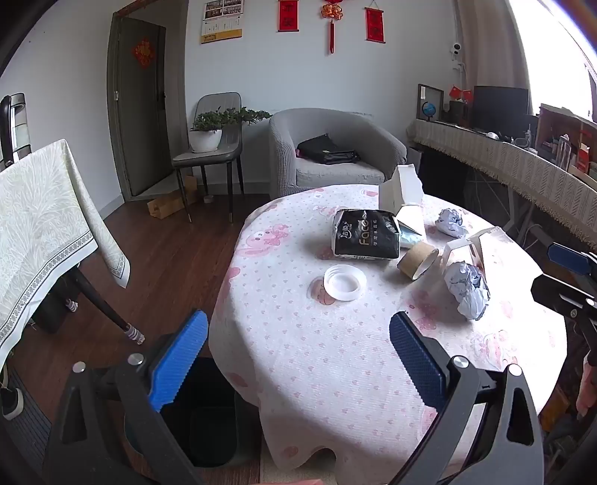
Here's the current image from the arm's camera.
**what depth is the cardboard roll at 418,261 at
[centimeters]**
20.7 centimeters.

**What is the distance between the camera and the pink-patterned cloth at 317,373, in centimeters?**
14.2 centimeters.

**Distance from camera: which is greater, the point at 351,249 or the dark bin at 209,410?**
The dark bin at 209,410.

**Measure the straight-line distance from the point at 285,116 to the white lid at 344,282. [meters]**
1.313 meters.

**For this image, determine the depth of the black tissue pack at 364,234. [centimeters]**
23.9 centimeters.

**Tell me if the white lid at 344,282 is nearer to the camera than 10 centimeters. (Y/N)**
N.

